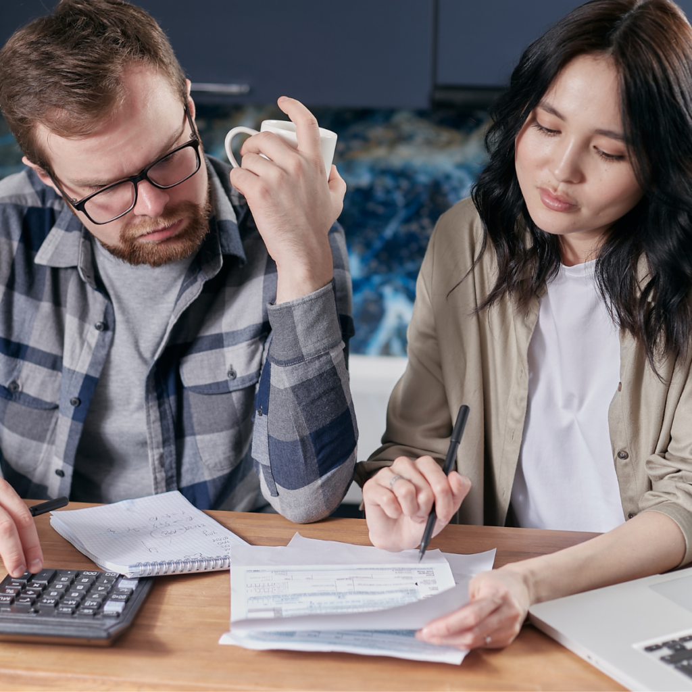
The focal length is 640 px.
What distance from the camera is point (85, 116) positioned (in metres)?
0.97

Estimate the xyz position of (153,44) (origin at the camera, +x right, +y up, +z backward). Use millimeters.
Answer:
(-324, 506, -1074)

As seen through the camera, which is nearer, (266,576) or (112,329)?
(266,576)

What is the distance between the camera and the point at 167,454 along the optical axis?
1172 millimetres

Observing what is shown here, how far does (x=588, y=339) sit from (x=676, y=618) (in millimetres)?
515

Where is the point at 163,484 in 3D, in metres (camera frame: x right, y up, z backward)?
(-0.34, -0.26, -1.18)

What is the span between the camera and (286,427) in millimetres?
954

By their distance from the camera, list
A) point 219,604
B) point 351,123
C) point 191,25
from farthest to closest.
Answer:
point 351,123 > point 191,25 > point 219,604

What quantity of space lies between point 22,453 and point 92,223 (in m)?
0.47

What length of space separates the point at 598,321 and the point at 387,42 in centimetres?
126

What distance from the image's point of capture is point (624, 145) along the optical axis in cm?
85

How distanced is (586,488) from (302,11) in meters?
1.59

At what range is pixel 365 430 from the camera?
2.06 metres

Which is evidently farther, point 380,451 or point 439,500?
point 380,451

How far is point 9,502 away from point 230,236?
1.93 feet

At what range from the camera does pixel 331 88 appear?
1971 mm

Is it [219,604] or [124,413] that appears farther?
[124,413]

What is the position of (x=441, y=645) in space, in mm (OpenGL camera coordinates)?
(94, -293, -626)

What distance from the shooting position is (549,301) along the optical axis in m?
1.10

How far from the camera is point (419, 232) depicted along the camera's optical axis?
2523 mm

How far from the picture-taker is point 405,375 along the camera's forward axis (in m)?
1.14

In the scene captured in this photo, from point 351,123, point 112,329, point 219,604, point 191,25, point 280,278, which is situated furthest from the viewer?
point 351,123

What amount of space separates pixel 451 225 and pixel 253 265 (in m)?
0.37
